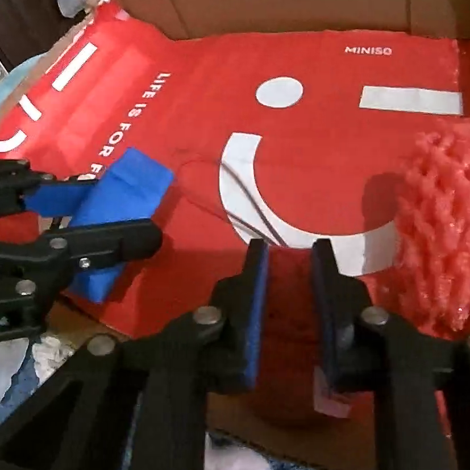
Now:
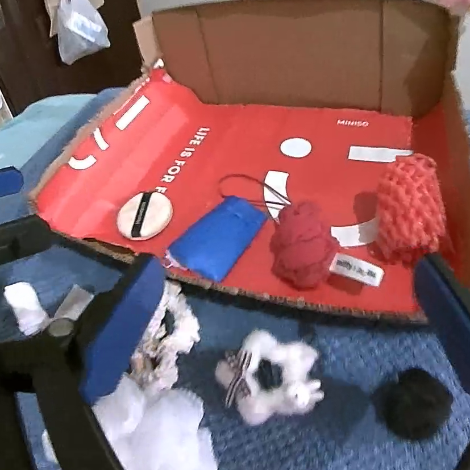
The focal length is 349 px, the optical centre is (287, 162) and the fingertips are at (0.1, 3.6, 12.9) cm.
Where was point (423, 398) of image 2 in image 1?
out of view
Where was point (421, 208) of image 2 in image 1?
out of view
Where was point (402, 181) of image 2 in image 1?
[447, 181]
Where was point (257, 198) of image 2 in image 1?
[210, 175]
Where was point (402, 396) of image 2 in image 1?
out of view
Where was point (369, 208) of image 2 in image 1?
[385, 203]
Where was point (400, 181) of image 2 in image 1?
[443, 179]
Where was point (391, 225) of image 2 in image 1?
[419, 274]
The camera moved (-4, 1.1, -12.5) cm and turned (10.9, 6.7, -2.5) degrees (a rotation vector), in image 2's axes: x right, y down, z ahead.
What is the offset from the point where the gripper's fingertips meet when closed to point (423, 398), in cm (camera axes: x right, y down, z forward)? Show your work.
Same point in image 1: out of view, so can't triangulate
Depth ≈ 14.4 cm
Right of the camera ≈ 7.2 cm
Down from the camera ≈ 12.6 cm
From the fingertips = (right, down, depth) − fingertips = (7.2, 12.6, 14.4) − (0.1, 3.6, 12.9) = (7.1, 9.0, 1.5) cm
Would the fingertips close on that exact spot? no
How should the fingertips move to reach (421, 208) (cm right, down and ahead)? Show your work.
Same point in image 1: out of view, so can't triangulate
Depth ≈ 21.7 cm
Right of the camera ≈ 8.8 cm
Down from the camera ≈ 3.1 cm
From the fingertips = (right, down, depth) − fingertips = (8.8, 3.1, 21.7) − (0.1, 3.6, 12.9) = (8.7, -0.5, 8.8) cm
Would the fingertips close on that exact spot? no
